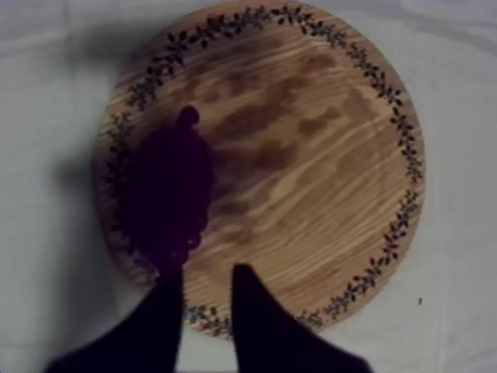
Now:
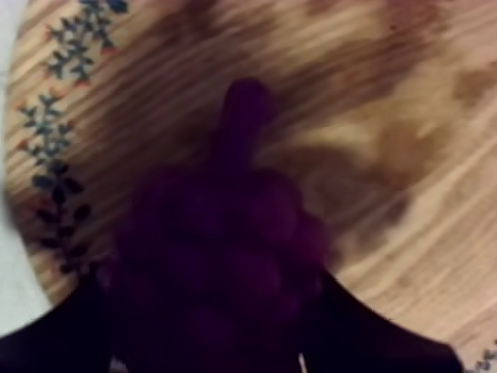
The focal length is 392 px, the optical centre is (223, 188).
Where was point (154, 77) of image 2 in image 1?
[170, 113]
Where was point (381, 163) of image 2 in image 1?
[262, 158]
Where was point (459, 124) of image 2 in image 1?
[302, 143]
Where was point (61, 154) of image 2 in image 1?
[126, 138]
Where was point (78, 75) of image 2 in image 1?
[140, 107]
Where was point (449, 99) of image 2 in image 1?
[296, 132]
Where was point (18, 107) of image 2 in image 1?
[110, 115]
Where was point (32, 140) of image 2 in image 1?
[114, 130]
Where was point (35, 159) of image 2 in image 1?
[113, 138]
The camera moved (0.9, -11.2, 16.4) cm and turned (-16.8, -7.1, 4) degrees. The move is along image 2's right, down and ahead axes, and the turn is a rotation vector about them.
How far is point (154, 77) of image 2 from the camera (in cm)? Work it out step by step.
In image 1: (170, 113)
Lens distortion: small
Without the rotation = (170, 113) rotated by (16.8, 7.1, -4) degrees = (206, -13)
Parallax in y = -13 − 77 = -90 px
Pixels from centre = -13 − 188 = -201 px
Depth = (focal length × move down − pixels from centre × move ahead) / parallax = (392 × (-11.2) − (-201) × 16.4) / (-90) = (-4390.4 − (-3296.4)) / (-90) = -1094 / (-90) = 12.2 cm
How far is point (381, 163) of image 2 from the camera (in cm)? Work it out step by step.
In image 1: (262, 158)
Lens distortion: too large to triangulate
Estimated depth ≈ 13.7 cm
